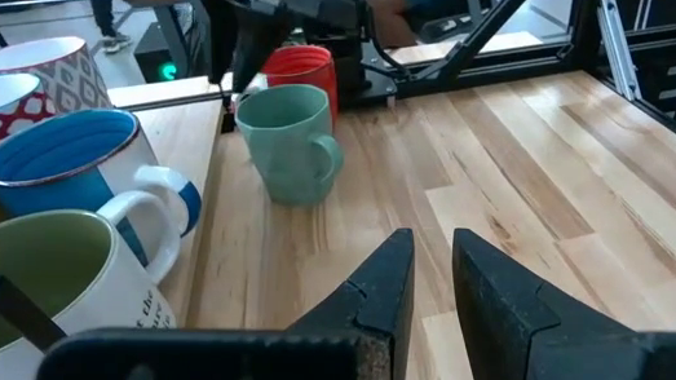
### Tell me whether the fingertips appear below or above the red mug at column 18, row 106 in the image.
The fingertips appear below the red mug at column 18, row 106 in the image.

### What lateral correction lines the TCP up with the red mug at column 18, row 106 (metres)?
I'd say 0.295 m left.

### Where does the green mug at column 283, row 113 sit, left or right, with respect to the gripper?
Left, no doubt.

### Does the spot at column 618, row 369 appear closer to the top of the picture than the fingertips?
No.

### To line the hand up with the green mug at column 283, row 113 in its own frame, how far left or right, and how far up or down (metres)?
Move 0.130 m left and 0.031 m down.

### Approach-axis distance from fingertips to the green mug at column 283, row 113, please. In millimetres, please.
Still 328 mm.

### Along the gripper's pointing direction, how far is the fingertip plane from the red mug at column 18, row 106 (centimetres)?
About 21.0 cm along the axis.

